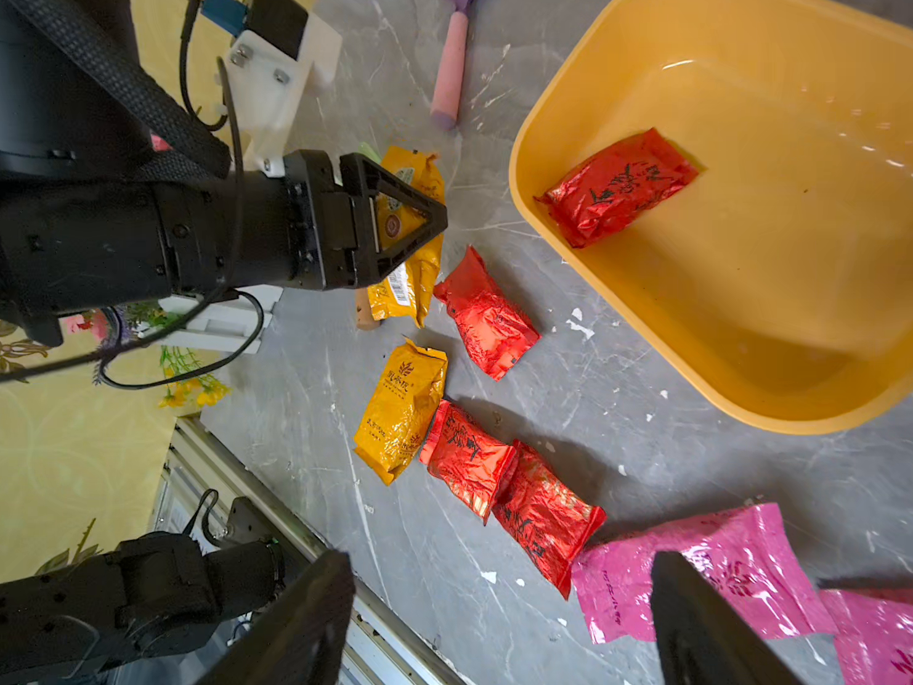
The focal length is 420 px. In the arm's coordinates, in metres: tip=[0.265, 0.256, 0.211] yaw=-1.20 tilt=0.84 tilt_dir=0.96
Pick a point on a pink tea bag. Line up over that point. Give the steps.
Pink tea bag: pixel (734, 545)
Where the gripper would land: (668, 481)
Offset right in the picture ~ 0.036 m
Offset up in the picture ~ -0.023 m
Picture right, in the arm's axes = (cos(yaw), sin(yaw)) = (cos(-1.20), sin(-1.20)) = (0.362, -0.932)
Picture up, in the arm's axes = (-sin(yaw), cos(yaw)) = (0.932, 0.362)
Move = offset right * picture right + offset up * picture up = 0.036 * (0.362, -0.932) + (-0.023) * (0.932, 0.362) = (-0.008, -0.042) m
New position = tip + move = (0.265, 0.256) + (-0.008, -0.042) = (0.257, 0.214) m
Length of the move = sqrt((-0.008)**2 + (-0.042)**2) = 0.043 m
Lined up before the move (within 0.02 m)? 0.043 >= 0.02, so no
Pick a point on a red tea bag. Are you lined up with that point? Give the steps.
Red tea bag: pixel (635, 172)
Where the gripper would land: (668, 481)
Offset right in the picture ~ 0.001 m
Offset up in the picture ~ 0.180 m
Picture right, in the arm's axes = (cos(yaw), sin(yaw)) = (cos(-1.20), sin(-1.20)) = (0.362, -0.932)
Picture up, in the arm's axes = (-sin(yaw), cos(yaw)) = (0.932, 0.362)
Move = offset right * picture right + offset up * picture up = 0.001 * (0.362, -0.932) + 0.180 * (0.932, 0.362) = (0.168, 0.064) m
New position = tip + move = (0.265, 0.256) + (0.168, 0.064) = (0.433, 0.320) m
Length of the move = sqrt(0.168**2 + 0.064**2) = 0.180 m
Lined up (within 0.02 m)? 0.180 >= 0.02, so no
